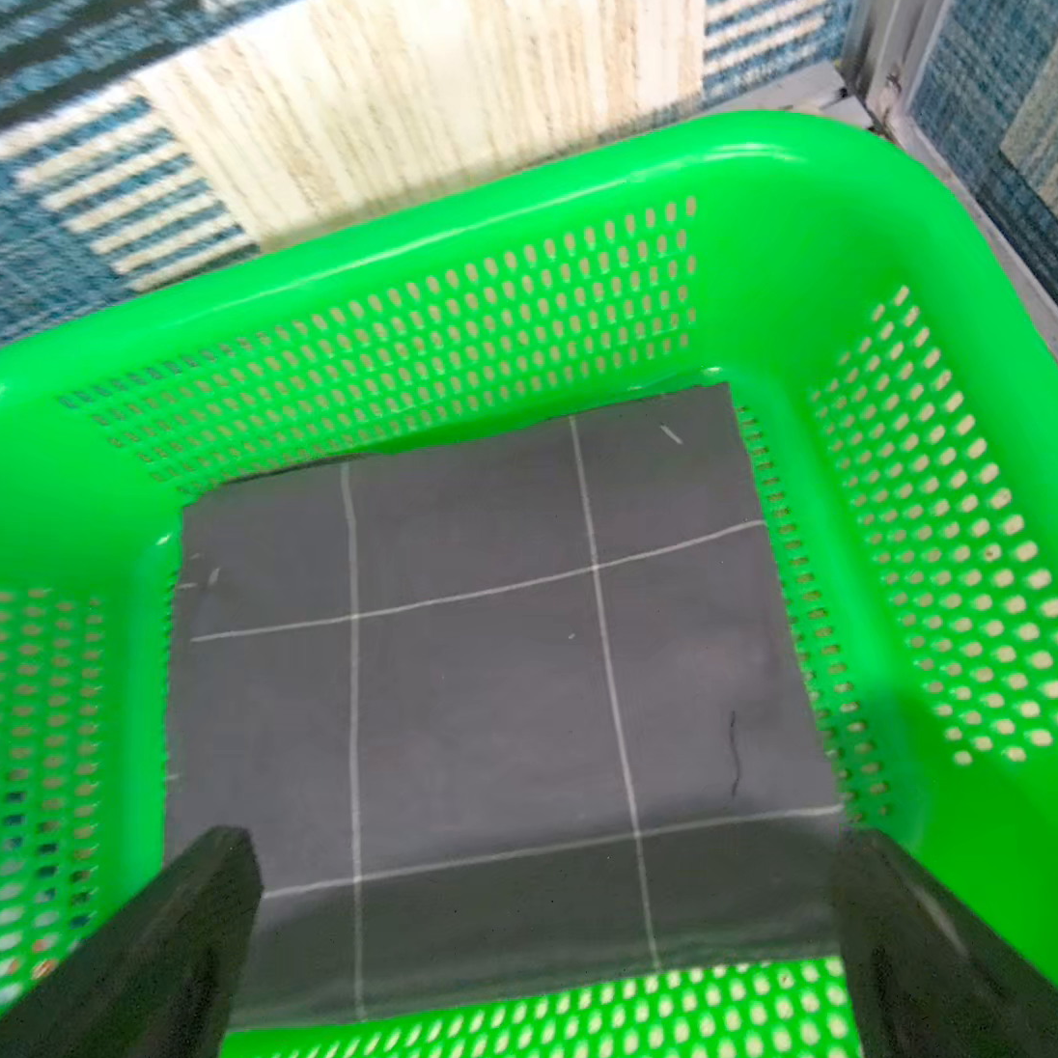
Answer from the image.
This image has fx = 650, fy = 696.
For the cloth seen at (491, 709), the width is 23 cm.
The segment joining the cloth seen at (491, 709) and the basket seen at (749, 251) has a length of 18 cm.
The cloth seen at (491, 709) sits 23 cm from the camera.
